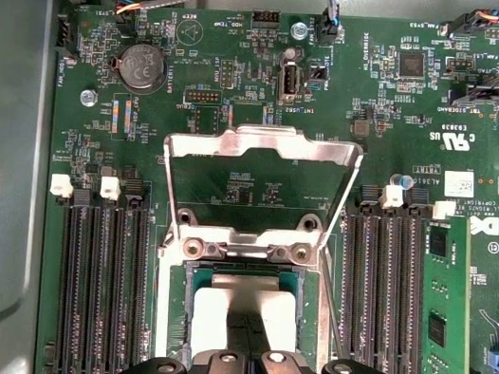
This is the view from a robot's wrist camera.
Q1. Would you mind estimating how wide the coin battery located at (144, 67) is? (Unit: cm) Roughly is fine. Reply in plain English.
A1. The estimated width of the coin battery located at (144, 67) is 2 centimetres.

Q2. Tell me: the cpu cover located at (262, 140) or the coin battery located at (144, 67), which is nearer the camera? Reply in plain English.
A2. Looking at the cpu cover located at (262, 140) and the coin battery located at (144, 67), the camera sits closer to the cpu cover.

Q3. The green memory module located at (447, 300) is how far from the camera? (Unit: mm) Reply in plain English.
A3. The green memory module located at (447, 300) is at a depth of 143 millimetres.

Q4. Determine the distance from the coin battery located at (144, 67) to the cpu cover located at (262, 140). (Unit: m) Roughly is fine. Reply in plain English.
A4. The 3D distance between the coin battery located at (144, 67) and the cpu cover located at (262, 140) comes to 0.08 metres.

